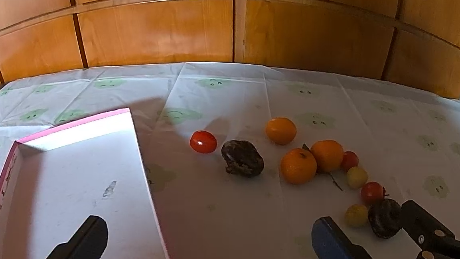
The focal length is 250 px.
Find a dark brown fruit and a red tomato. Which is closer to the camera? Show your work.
Dark brown fruit: at (243, 159), depth ≈ 24.3 cm
Red tomato: at (203, 141), depth ≈ 27.6 cm
Compare the depths: 24.3 < 27.6
Answer: dark brown fruit
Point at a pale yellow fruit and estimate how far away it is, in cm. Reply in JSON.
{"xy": [356, 215], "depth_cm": 19.8}
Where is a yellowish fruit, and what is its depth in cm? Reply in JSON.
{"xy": [356, 175], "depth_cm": 23.8}
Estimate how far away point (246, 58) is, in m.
0.511
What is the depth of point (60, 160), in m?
0.275
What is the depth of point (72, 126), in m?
0.292
